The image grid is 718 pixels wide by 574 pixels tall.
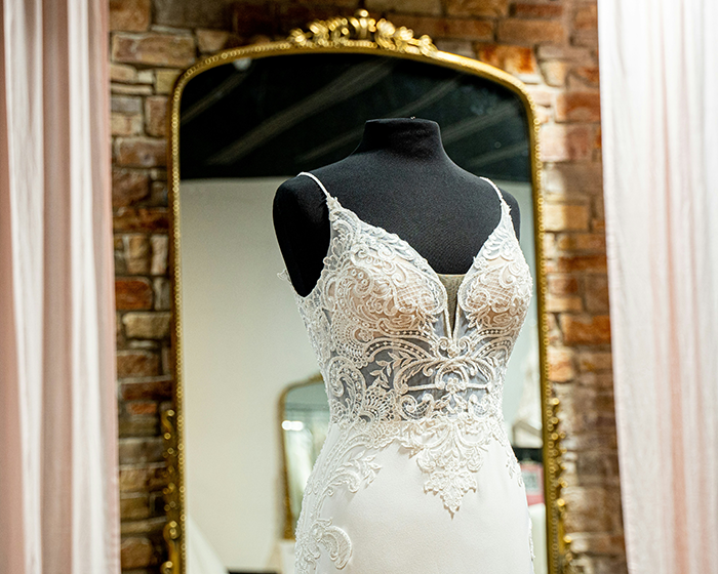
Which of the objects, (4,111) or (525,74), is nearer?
(4,111)

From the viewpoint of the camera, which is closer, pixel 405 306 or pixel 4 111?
pixel 405 306

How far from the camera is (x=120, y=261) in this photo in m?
2.19

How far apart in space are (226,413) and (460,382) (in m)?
1.02

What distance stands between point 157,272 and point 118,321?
171 millimetres

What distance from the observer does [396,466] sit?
1230mm

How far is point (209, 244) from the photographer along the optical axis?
2143 mm

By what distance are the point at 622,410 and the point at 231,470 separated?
113 cm

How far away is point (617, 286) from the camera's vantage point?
2.31 metres

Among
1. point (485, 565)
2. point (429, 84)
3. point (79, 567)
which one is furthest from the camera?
point (429, 84)

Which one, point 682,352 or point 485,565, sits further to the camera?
point 682,352

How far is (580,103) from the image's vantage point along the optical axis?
8.28 feet

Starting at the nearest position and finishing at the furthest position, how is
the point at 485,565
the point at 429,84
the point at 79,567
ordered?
1. the point at 485,565
2. the point at 79,567
3. the point at 429,84

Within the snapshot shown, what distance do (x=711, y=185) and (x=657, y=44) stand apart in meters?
0.45

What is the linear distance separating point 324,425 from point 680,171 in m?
1.25

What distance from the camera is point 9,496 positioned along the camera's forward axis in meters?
1.88

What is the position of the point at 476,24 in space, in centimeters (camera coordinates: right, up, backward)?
(36, 82, -246)

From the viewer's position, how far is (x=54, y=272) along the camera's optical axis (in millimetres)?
1999

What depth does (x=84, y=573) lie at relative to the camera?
195 centimetres

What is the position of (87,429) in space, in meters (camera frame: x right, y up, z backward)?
(-0.68, -0.36, -1.98)

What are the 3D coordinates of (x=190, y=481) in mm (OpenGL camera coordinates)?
(-449, -518, -2109)

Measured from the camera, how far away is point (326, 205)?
131cm

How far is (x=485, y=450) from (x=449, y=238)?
35 centimetres
